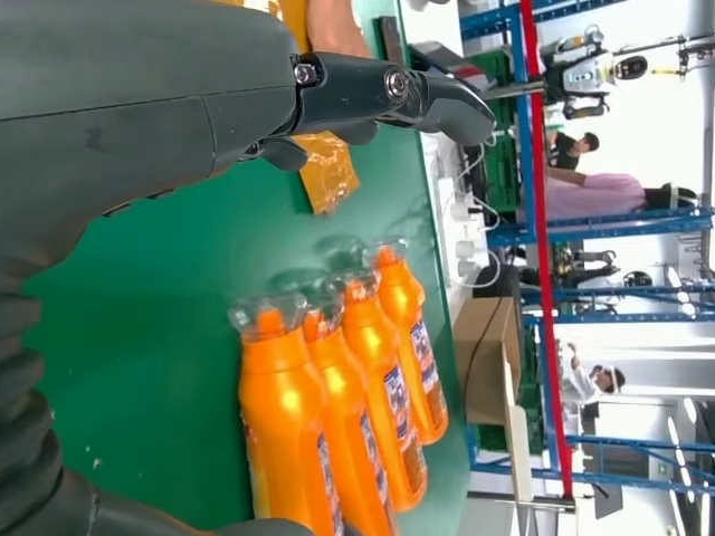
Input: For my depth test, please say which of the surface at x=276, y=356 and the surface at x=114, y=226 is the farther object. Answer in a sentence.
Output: The surface at x=276, y=356 is the farther one.
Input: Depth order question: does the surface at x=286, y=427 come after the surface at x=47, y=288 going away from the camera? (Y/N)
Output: Y.
